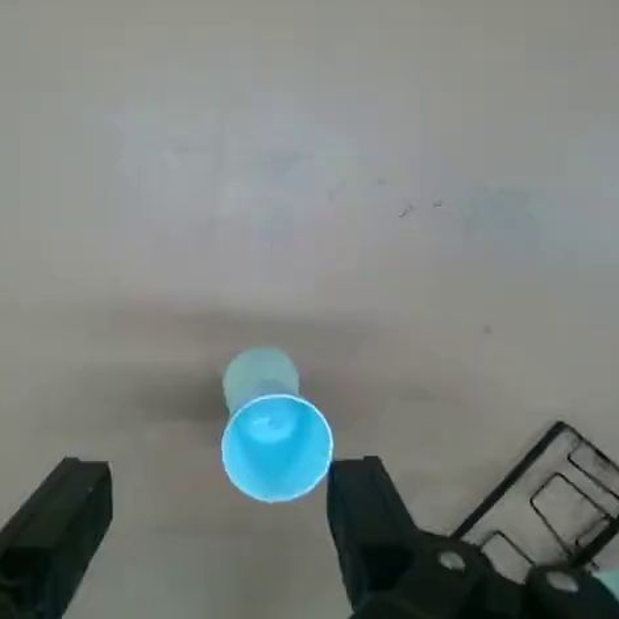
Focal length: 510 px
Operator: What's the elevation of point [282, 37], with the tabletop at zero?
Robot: 0 mm
